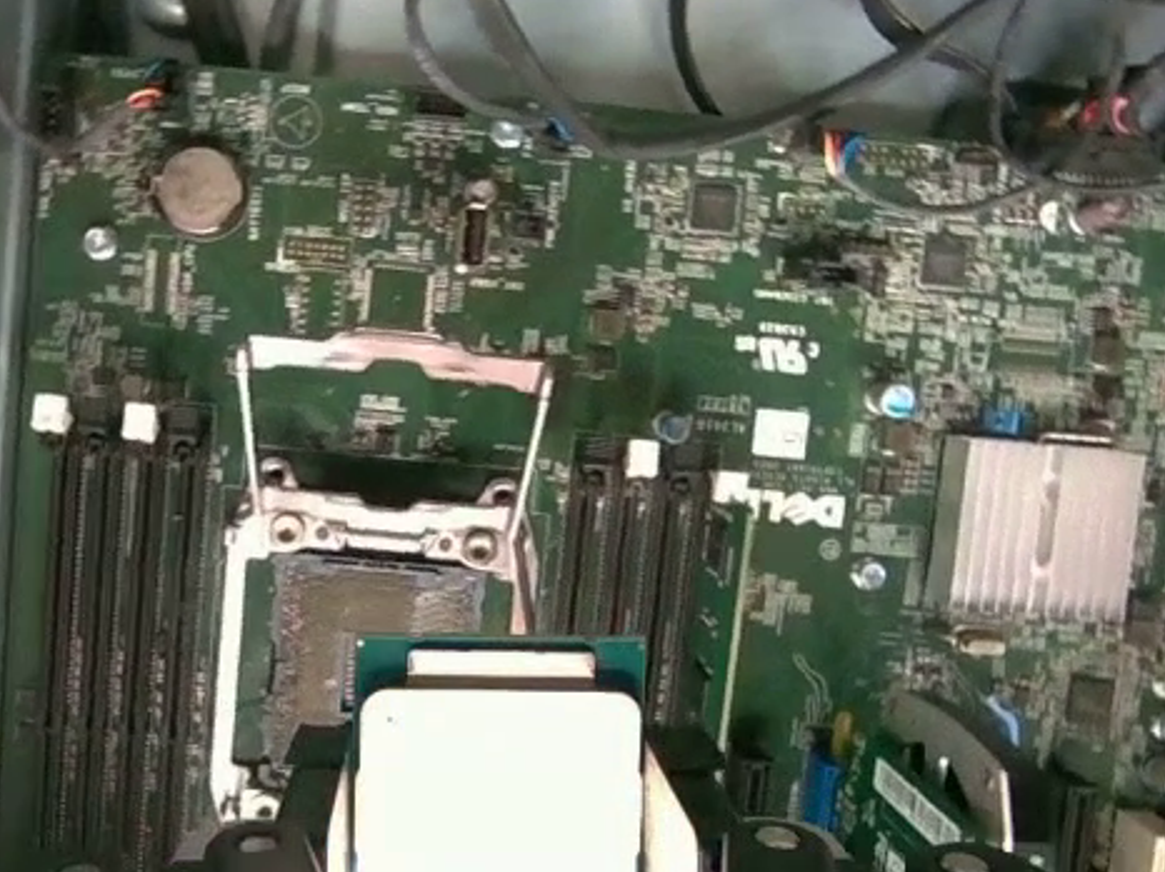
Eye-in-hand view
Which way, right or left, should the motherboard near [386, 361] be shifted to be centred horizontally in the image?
Right.
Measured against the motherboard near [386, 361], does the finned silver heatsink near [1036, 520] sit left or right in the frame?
Right.
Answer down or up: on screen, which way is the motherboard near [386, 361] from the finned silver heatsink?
Up.
